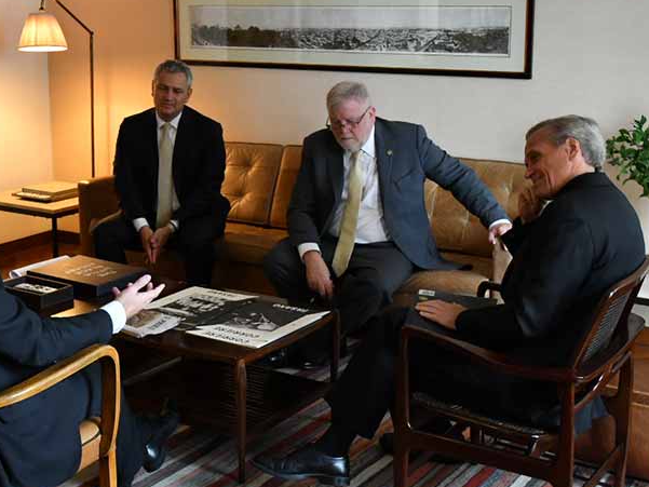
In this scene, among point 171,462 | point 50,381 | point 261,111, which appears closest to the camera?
point 50,381

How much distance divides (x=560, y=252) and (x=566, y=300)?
0.15m

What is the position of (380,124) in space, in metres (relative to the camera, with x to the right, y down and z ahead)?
(0.24, -0.52, 4.49)

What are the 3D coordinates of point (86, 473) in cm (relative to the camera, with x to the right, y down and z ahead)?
(-68, 65, 289)

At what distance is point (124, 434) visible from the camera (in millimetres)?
3141

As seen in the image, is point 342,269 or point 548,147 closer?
point 548,147

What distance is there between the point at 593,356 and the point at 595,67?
2.24 metres

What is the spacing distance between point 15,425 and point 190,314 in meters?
1.22

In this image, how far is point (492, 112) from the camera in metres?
5.15

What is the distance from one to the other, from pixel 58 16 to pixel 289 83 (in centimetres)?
179

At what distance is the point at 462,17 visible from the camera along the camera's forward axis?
5.12 m

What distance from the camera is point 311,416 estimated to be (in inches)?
160

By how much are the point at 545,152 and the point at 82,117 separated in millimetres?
4114

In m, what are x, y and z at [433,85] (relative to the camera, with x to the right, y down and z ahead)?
(0.56, -0.82, 5.29)

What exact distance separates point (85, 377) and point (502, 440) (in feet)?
5.07

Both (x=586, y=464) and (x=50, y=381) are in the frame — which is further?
(x=586, y=464)

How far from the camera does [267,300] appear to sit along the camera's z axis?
12.9ft

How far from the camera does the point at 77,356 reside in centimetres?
269

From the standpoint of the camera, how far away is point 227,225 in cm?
554

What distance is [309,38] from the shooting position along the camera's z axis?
219 inches

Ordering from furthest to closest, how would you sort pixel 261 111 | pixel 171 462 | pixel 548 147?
pixel 261 111, pixel 171 462, pixel 548 147

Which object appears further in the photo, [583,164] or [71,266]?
[71,266]

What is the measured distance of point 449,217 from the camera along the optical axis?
4995mm
